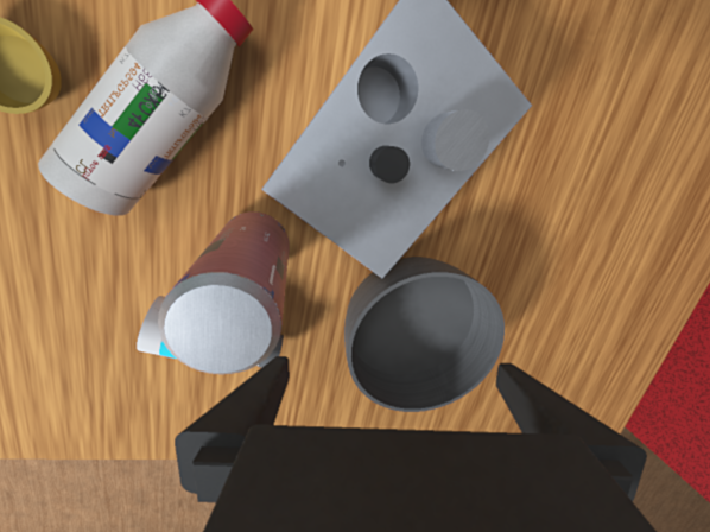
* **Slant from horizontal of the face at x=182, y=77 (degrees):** 22
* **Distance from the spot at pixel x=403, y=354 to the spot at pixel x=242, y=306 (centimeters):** 21.2
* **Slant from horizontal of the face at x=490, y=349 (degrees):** 87
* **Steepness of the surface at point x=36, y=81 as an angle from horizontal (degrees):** 0
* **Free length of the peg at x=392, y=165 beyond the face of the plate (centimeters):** 2.0
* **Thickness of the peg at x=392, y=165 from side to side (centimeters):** 2.1
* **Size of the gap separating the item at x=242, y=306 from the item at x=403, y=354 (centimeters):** 6.3
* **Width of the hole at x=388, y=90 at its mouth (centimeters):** 3.8
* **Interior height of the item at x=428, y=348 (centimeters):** 4.2
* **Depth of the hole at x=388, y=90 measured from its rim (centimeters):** 4.2
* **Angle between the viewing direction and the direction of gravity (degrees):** 23
